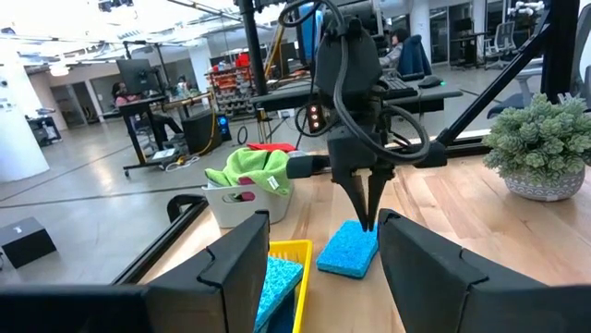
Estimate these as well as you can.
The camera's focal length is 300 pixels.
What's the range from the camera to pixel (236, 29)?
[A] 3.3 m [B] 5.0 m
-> B
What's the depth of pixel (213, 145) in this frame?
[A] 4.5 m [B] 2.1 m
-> A
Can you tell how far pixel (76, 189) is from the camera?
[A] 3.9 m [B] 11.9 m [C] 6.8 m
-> A
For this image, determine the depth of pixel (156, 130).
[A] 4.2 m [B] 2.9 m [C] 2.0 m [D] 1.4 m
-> A
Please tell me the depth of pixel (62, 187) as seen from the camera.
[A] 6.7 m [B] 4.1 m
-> B
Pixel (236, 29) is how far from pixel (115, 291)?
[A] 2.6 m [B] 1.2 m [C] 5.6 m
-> C
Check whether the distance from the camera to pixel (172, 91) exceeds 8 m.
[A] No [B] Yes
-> A
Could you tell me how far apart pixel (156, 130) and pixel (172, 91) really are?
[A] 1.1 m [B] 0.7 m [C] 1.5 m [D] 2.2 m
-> B
